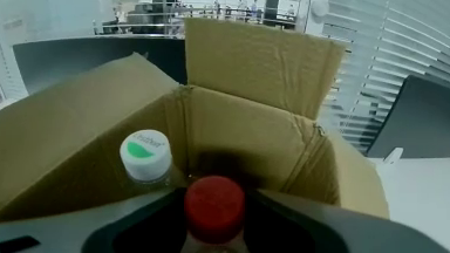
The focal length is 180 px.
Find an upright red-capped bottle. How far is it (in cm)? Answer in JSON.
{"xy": [215, 232], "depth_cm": 8.2}
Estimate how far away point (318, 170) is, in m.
0.16
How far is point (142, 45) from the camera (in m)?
0.33
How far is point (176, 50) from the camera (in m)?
0.33
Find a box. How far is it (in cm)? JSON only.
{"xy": [61, 136], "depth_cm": 12.6}
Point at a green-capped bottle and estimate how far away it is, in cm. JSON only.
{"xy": [144, 158], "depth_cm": 10.4}
